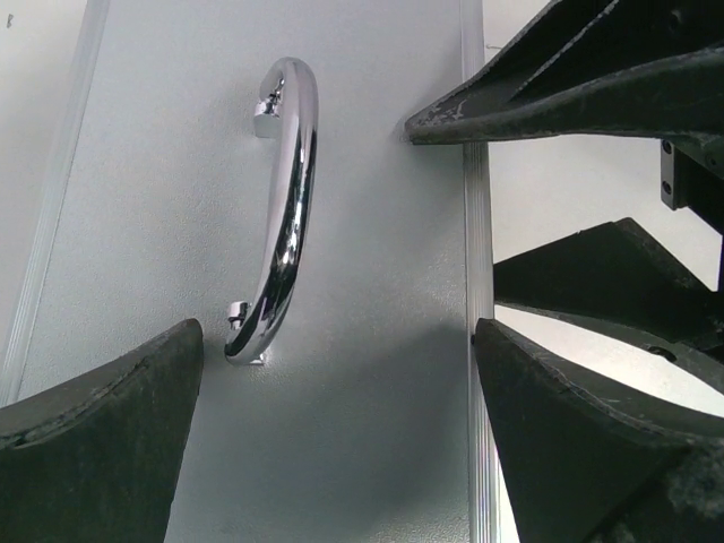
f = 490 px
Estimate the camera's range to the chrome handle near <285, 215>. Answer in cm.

about 12.7 centimeters

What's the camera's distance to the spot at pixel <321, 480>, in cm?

about 14.3 centimeters

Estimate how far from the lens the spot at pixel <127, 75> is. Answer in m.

about 0.176 meters

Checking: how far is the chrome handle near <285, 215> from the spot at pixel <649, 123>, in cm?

about 9.1 centimeters

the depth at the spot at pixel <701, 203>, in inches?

about 7.3 inches

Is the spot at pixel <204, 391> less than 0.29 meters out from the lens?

yes

